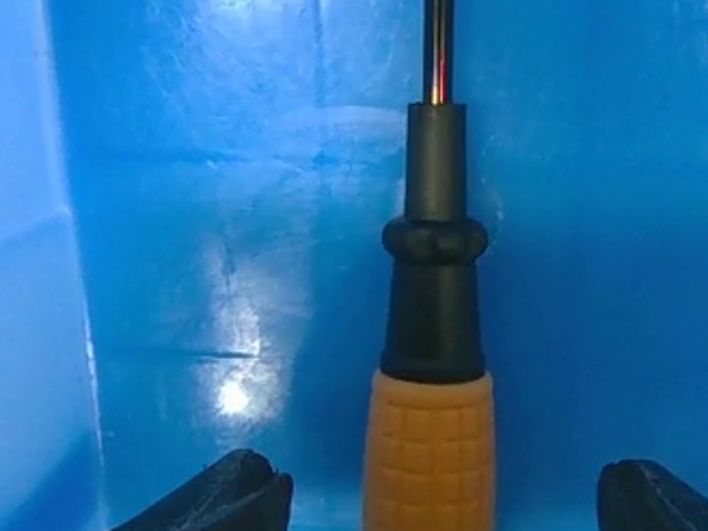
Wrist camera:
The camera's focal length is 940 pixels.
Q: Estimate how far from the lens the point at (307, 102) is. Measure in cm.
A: 15.3 cm
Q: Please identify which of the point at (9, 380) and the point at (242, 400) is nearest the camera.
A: the point at (9, 380)
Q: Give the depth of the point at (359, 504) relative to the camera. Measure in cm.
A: 17.0 cm
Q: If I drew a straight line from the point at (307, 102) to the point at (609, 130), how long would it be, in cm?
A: 4.8 cm
